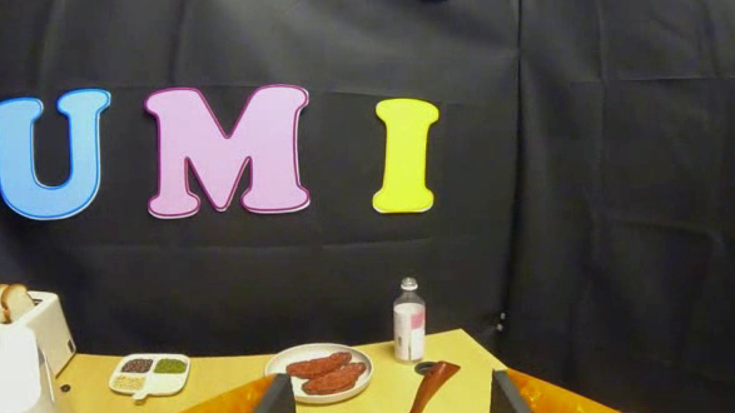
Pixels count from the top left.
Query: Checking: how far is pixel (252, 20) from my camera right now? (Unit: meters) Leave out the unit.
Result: 0.809
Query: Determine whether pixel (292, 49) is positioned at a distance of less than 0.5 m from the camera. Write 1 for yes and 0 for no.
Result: 0
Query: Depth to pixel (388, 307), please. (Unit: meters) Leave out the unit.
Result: 0.996
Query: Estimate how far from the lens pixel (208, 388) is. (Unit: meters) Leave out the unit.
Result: 0.628
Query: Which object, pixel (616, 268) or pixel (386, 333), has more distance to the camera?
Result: pixel (386, 333)
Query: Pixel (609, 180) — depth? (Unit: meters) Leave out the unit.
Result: 0.833
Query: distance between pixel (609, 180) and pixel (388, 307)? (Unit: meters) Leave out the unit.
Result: 0.655
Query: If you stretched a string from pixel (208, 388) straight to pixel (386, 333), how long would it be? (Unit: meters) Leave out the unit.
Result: 0.506
